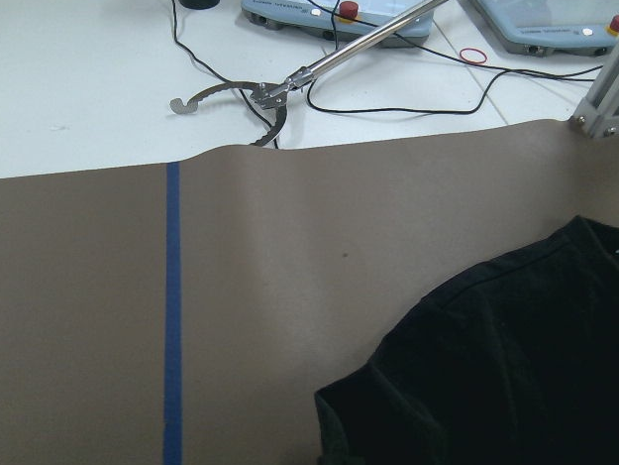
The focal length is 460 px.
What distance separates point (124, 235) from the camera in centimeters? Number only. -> 33.6
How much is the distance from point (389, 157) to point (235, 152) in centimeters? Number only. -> 13.2
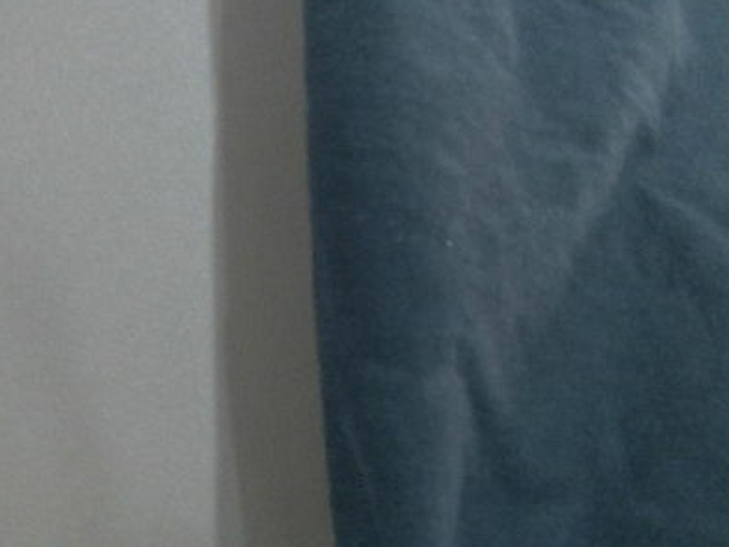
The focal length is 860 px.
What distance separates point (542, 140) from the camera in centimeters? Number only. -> 18.5
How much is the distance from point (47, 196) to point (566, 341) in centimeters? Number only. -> 10.6
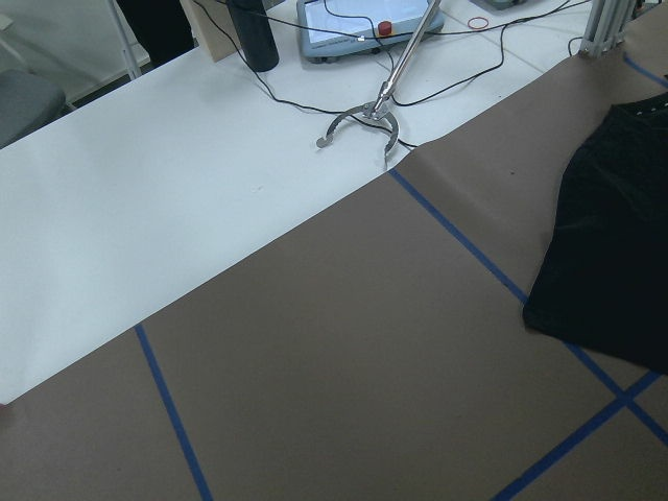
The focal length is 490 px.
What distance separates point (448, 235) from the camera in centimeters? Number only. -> 59.9
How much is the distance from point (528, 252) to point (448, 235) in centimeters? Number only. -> 9.4
